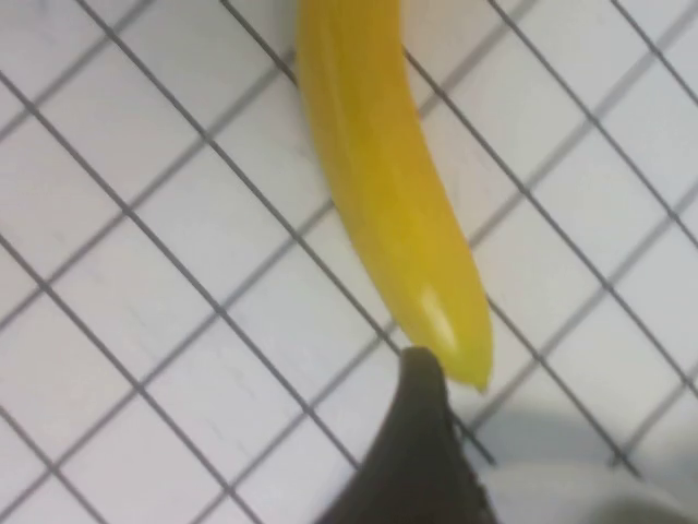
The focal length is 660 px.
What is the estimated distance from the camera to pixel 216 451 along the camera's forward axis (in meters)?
0.247

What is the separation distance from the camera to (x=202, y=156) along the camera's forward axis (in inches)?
9.83

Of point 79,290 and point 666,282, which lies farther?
point 666,282

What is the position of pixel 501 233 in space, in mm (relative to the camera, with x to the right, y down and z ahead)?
(61, -17, 264)

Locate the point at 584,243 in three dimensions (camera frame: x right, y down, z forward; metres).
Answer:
(0.096, -0.013, 0.268)

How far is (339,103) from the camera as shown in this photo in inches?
8.74

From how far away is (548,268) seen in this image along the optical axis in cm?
26.6

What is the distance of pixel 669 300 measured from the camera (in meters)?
0.272

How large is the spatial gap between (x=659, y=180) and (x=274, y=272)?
0.161 m

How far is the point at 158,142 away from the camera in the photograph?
0.248m

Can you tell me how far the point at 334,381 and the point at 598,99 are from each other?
0.156 m

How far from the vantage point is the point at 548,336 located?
264 mm

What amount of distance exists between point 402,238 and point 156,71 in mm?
113

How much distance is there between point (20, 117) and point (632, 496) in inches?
10.69

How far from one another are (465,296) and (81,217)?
5.57 inches

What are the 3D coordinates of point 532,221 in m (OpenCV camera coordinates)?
(0.074, -0.022, 0.266)

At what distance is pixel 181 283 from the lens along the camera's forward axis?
0.247 metres

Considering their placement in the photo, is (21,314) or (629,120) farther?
(629,120)

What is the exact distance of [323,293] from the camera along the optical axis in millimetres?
254

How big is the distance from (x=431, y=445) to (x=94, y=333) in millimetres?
189

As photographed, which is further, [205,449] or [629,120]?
[629,120]
